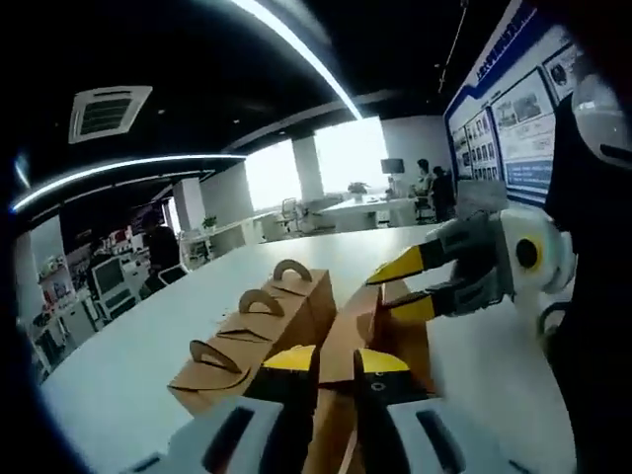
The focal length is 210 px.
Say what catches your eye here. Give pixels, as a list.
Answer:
- ceiling air vent [103, 111]
- bright window [347, 154]

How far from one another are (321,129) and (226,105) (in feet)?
7.813

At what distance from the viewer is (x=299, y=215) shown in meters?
4.671

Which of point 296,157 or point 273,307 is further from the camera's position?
point 296,157

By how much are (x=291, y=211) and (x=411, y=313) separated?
4741 millimetres

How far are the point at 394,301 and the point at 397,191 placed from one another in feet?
8.336

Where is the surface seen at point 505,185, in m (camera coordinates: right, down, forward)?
(1.225, -0.494, 1.033)

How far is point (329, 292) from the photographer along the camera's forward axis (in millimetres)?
362

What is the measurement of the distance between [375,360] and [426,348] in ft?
0.289

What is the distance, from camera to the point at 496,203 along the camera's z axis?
1.137 meters

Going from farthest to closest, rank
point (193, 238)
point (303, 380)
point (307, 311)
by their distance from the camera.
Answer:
point (193, 238)
point (307, 311)
point (303, 380)

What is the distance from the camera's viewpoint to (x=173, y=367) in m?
0.252

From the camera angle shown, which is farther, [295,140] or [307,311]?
[295,140]

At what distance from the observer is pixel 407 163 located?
389.0cm

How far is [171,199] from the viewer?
453.2 centimetres

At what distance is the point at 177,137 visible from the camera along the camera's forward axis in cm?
235.4

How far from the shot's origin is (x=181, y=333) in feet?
1.187

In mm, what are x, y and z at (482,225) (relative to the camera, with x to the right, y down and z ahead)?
(139, -27, 155)
